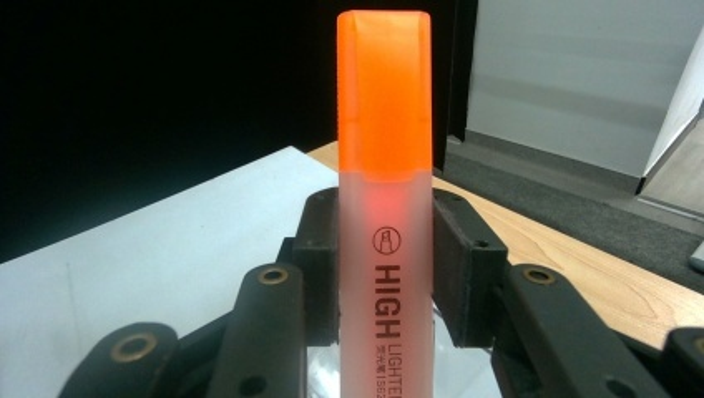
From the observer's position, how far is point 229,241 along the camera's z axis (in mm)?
367

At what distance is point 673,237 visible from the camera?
3.879 feet

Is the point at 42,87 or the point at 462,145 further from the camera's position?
the point at 462,145

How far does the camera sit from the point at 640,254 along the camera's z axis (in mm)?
1143

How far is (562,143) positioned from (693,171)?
1.661 ft

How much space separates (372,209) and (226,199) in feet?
1.271

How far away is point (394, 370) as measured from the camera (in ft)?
0.256

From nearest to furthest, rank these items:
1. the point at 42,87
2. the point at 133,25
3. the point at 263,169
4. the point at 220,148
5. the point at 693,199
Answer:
the point at 263,169 < the point at 42,87 < the point at 133,25 < the point at 220,148 < the point at 693,199

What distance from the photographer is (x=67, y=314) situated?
1.011 ft

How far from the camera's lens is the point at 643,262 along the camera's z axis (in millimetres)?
1112

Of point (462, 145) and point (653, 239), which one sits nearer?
point (653, 239)

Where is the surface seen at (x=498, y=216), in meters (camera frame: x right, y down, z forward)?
(0.158, 0.019, 0.386)

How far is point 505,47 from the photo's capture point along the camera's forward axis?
1517 millimetres

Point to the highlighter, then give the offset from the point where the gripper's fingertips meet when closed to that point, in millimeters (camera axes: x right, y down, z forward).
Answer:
(386,249), offset (-1, 4, -35)

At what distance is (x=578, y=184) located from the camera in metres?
1.469

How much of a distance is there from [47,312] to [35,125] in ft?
1.214

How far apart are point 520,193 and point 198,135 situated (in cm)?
126.2

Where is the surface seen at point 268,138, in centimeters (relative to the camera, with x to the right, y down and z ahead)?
(-20.1, -14.5, 87.3)
